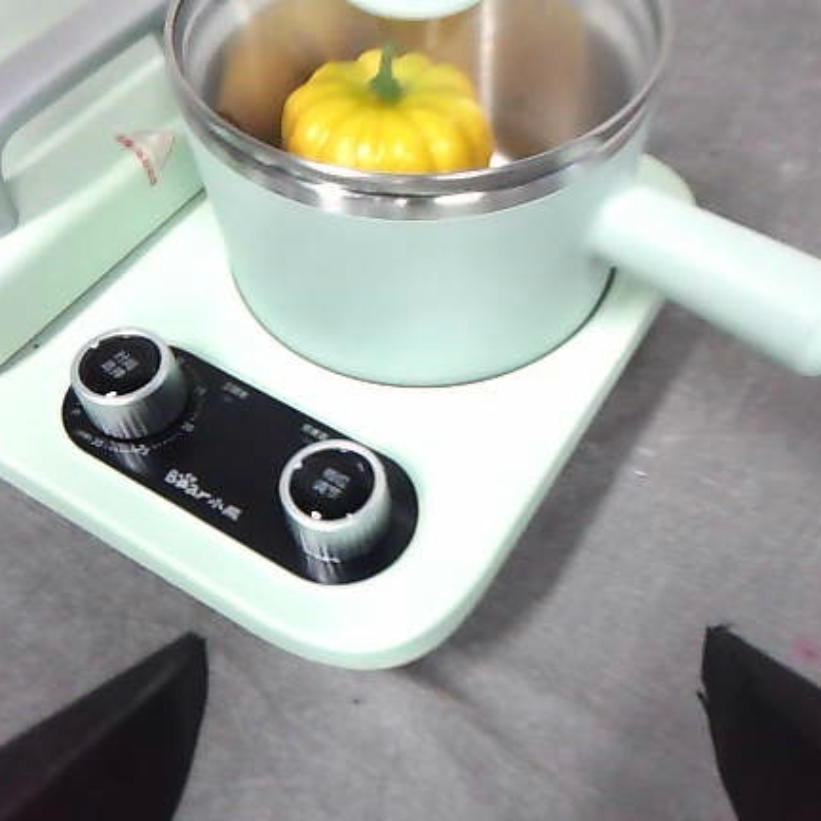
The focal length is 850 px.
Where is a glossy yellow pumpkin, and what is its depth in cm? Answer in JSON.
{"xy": [375, 113], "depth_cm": 31.1}
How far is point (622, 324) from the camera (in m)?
0.32
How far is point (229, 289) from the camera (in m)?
0.33
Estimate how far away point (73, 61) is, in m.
0.29
